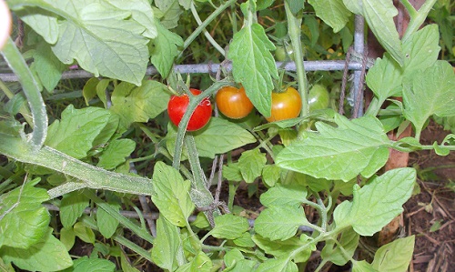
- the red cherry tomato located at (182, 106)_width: 2.9 centimetres.
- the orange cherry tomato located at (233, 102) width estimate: 2.5 centimetres.
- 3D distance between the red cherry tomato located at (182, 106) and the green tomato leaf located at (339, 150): 12.5 centimetres.
